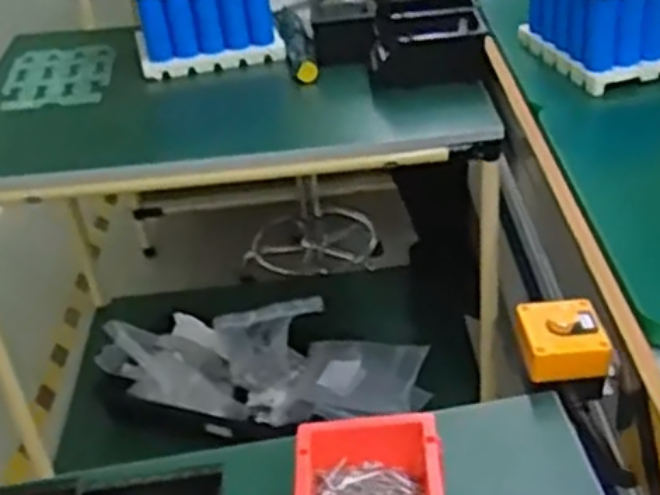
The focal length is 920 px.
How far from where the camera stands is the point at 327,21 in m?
1.678

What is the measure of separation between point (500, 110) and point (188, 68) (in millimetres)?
573

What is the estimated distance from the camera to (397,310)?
7.229 ft

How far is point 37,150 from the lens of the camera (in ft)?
5.222

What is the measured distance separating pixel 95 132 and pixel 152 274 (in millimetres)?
1331

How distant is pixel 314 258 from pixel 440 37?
1.162 metres

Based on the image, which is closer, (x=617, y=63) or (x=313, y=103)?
(x=617, y=63)

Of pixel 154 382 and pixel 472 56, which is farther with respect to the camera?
pixel 154 382

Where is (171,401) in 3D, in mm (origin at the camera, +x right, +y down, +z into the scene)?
(-313, 309, 1851)

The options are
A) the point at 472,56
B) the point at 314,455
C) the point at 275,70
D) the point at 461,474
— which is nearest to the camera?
the point at 314,455

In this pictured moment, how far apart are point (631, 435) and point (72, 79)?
122.1 centimetres

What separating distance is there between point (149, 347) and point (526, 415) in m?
1.164

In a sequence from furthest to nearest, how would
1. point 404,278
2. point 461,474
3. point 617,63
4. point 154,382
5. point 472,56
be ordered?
point 404,278 > point 154,382 > point 472,56 > point 617,63 > point 461,474

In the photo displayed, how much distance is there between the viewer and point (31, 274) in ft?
8.571

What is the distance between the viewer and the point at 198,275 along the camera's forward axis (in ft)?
9.571

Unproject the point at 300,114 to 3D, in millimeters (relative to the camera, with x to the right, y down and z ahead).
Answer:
(-47, -225, 1605)

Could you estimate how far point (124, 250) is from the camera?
2925 mm

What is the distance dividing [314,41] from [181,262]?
54.59 inches

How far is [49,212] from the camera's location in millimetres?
2622

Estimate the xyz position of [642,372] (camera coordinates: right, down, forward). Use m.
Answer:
(0.292, 0.116, 0.830)

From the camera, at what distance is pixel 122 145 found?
64.56 inches

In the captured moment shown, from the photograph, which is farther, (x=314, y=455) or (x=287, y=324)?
(x=287, y=324)

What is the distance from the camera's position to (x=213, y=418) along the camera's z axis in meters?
1.861
